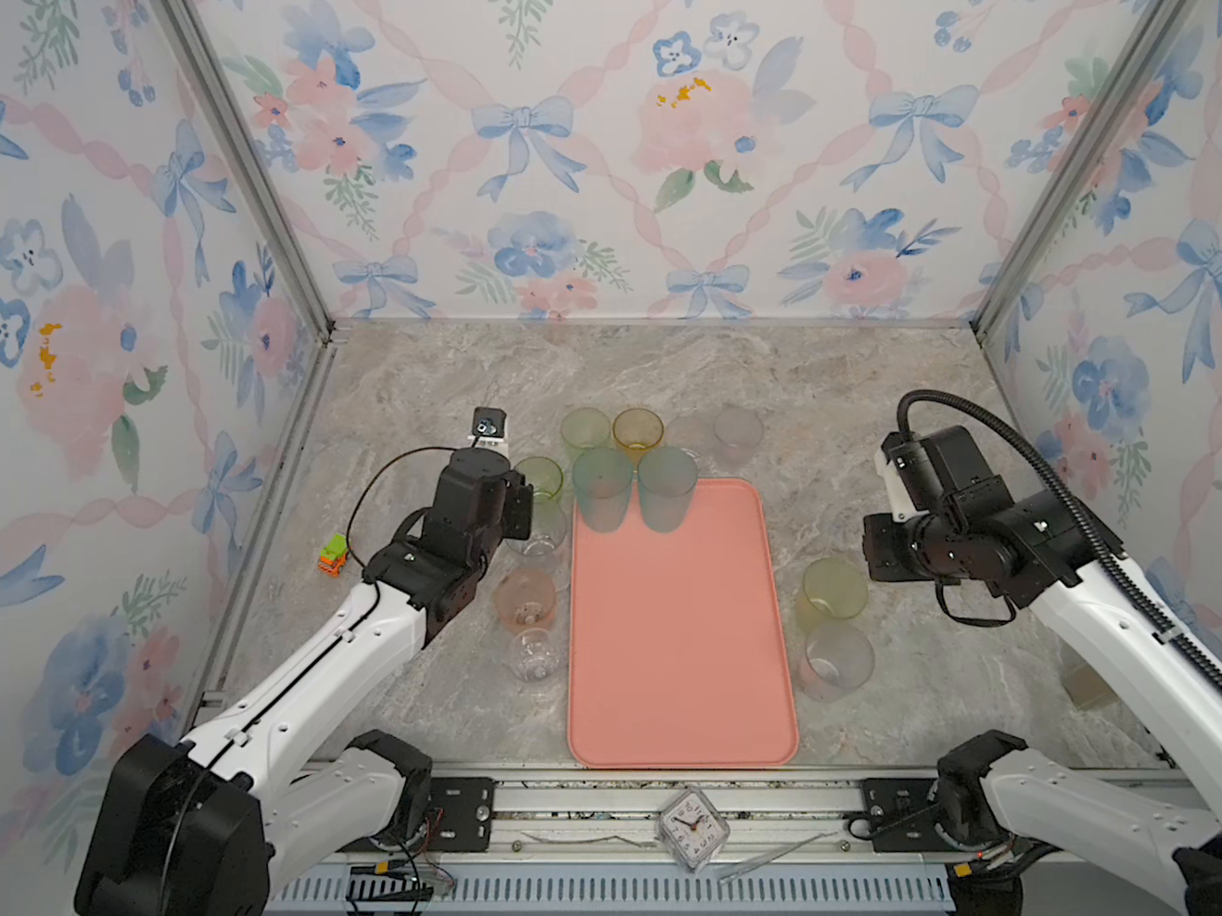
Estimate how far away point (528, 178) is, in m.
1.07
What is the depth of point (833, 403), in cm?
114.3
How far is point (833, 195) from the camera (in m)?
1.09
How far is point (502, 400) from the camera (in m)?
1.14
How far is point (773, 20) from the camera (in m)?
0.89
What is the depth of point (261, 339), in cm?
109.3
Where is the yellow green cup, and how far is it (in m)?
(822, 597), 0.911 m
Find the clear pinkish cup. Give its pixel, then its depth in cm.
(836, 661), 86.1 cm
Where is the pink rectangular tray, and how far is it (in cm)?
(678, 659), 85.8 cm
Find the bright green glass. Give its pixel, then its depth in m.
(545, 472), 0.965 m
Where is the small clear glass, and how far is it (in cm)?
(534, 656), 86.7 cm
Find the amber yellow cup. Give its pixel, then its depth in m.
(640, 423), 1.027 m
